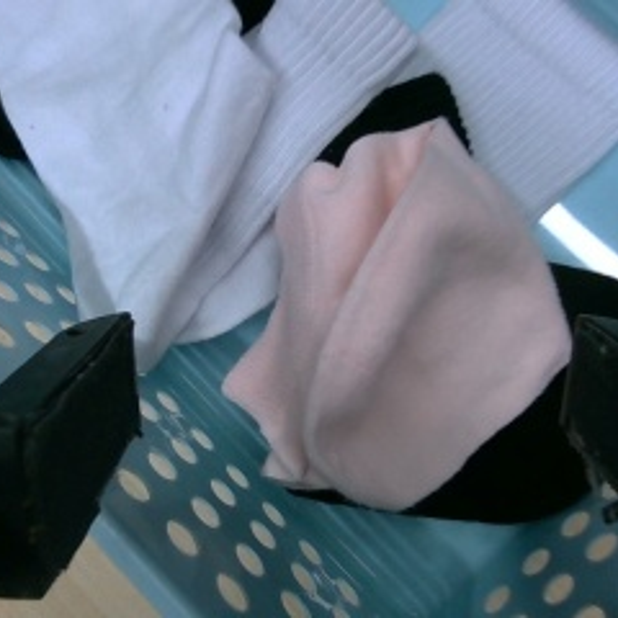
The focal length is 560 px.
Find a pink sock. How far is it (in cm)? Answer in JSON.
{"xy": [402, 320], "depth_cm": 12.2}
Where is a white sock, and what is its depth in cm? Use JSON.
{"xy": [145, 142], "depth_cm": 16.0}
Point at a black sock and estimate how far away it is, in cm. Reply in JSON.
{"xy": [516, 464], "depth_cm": 15.9}
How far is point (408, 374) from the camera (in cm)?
14.9
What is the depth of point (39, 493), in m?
0.064
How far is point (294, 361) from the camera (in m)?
0.133
